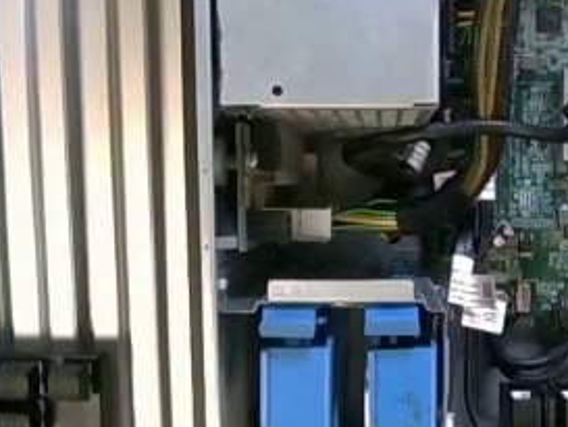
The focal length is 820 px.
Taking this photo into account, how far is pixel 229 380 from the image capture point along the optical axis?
0.867 feet

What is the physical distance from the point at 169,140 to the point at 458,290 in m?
0.17

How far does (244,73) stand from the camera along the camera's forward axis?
0.24 m

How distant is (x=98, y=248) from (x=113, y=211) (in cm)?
2.0

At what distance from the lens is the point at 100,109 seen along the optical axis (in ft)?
1.38

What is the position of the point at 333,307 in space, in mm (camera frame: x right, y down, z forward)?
(16, 30, 260)

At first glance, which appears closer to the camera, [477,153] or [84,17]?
[477,153]

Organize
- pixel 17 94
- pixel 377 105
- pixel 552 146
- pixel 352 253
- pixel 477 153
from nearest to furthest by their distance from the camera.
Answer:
pixel 377 105 → pixel 477 153 → pixel 352 253 → pixel 552 146 → pixel 17 94

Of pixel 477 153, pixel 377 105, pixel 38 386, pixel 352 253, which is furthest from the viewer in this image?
pixel 38 386

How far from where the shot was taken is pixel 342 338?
10.48 inches

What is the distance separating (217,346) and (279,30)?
92 millimetres

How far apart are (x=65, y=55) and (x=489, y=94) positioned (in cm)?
22.3

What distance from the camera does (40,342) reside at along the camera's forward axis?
429mm

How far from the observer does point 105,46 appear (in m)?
0.42

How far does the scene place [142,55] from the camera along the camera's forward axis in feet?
1.36

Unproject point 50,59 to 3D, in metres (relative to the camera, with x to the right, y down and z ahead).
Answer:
(-0.113, -0.074, 0.423)

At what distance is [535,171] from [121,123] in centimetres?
20.4

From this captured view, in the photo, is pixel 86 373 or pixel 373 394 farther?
pixel 86 373

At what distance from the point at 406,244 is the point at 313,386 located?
104mm

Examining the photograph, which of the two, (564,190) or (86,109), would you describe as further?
(86,109)

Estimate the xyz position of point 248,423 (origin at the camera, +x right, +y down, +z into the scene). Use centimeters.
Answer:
(-1.2, 7.4, 28.8)

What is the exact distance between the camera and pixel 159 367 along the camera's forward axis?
418 millimetres

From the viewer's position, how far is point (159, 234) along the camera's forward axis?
418 mm
